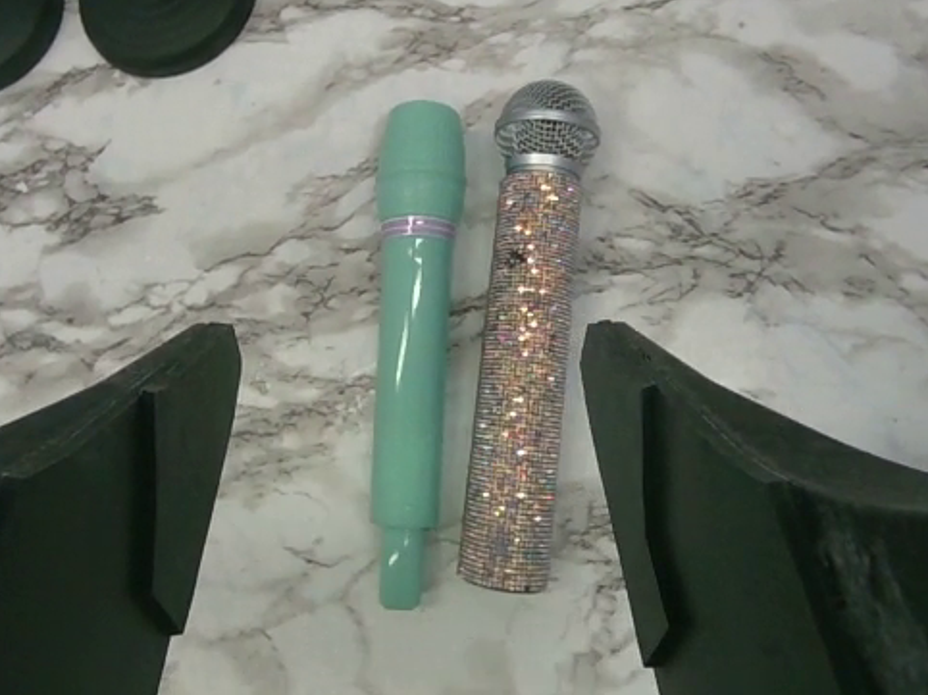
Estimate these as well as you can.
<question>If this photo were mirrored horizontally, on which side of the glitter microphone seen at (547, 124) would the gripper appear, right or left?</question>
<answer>right</answer>
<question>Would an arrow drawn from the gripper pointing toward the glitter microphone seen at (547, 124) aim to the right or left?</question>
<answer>right</answer>
